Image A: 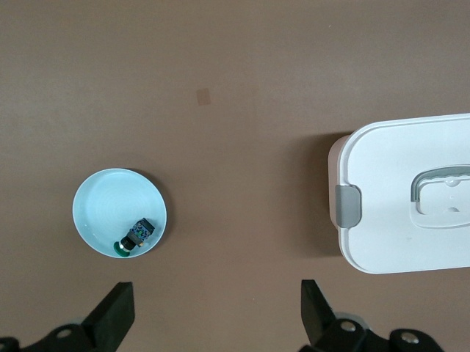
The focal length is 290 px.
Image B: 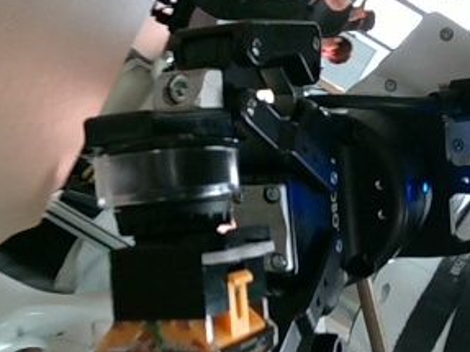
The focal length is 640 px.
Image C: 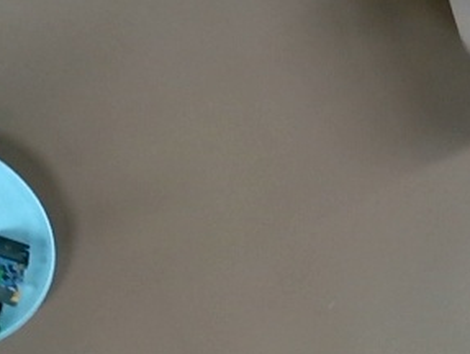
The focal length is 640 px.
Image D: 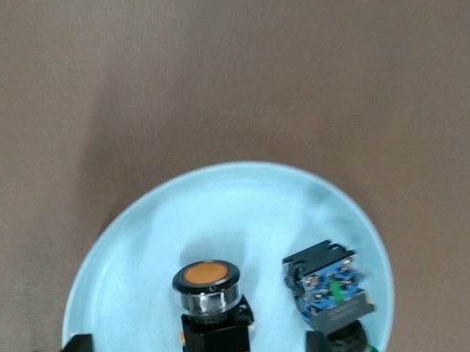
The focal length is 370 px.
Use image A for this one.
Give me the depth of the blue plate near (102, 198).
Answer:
57.3 cm.
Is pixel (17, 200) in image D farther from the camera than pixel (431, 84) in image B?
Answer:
No.
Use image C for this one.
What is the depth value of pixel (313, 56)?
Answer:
46.6 cm.
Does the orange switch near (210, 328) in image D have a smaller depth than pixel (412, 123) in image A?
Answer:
Yes.
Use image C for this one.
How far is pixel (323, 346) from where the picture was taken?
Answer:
57.8 cm.
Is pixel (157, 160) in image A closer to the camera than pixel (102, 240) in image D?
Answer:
No.
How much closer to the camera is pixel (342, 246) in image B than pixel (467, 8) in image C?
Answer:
18.3 cm.
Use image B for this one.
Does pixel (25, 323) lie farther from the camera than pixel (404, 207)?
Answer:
Yes.
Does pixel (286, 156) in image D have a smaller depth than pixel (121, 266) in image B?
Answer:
No.
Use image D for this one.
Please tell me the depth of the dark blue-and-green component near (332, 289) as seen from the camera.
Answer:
19.5 cm.
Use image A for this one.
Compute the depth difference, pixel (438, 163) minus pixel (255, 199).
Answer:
-16.3 cm.
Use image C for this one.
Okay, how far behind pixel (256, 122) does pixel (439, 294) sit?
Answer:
9.8 cm.
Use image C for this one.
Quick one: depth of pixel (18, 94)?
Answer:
43.9 cm.
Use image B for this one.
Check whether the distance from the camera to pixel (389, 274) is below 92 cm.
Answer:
Yes.
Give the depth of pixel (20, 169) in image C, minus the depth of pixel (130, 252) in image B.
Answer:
31.1 cm.
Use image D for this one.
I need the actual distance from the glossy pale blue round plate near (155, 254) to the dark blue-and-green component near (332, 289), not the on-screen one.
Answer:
9.6 cm.
